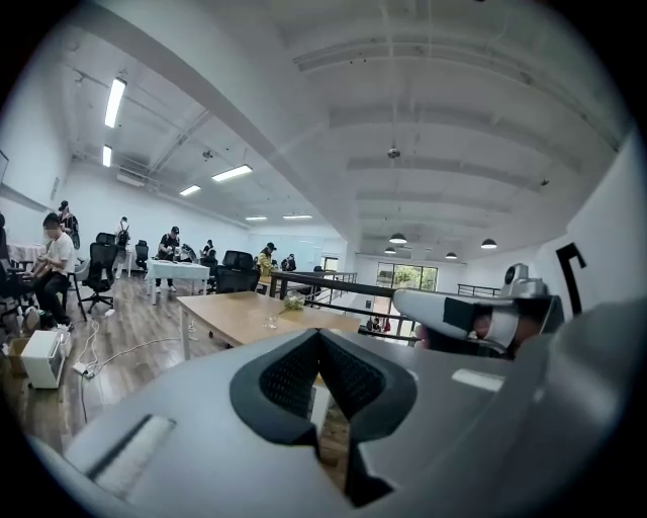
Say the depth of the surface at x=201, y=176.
405.2 cm
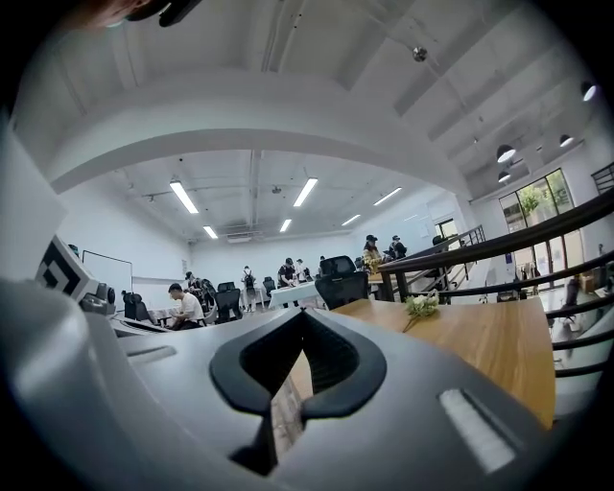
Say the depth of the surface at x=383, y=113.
195.9 cm
